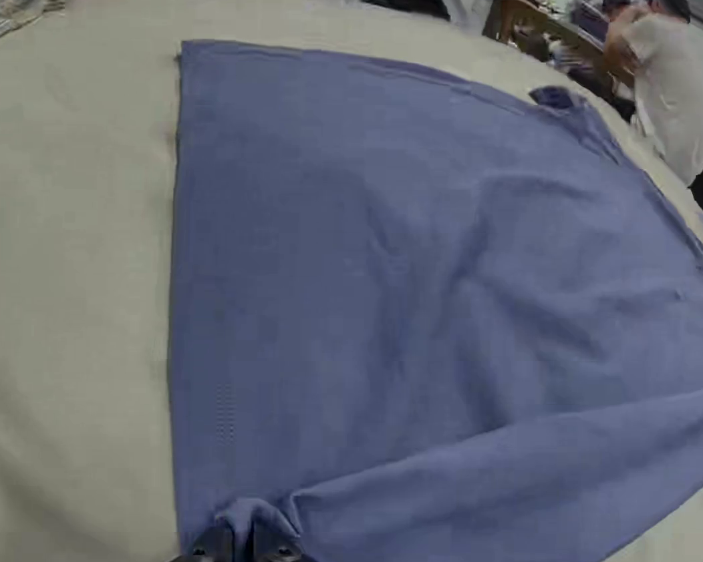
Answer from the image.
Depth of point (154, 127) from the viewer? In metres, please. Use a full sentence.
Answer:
In camera coordinates, point (154, 127) has a depth of 0.207 m.
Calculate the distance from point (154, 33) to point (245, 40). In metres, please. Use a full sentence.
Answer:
Point (245, 40) lies at a distance from point (154, 33) of about 0.108 m.
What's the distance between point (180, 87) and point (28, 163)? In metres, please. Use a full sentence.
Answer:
The direct distance between point (180, 87) and point (28, 163) works out to 0.126 m.
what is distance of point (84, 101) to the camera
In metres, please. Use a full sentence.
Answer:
The camera sees point (84, 101) at a depth of 0.215 m.
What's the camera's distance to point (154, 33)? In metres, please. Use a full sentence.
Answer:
Along the camera's viewing axis, point (154, 33) is 0.341 m out.
